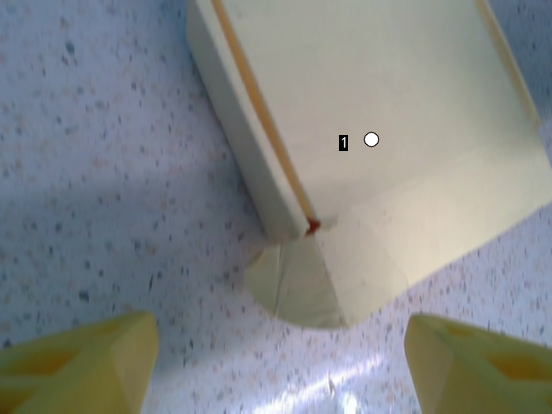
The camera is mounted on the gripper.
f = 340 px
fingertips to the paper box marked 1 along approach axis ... 6.4 centimeters.
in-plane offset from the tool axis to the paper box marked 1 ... 3.5 centimeters right and 3.6 centimeters up.
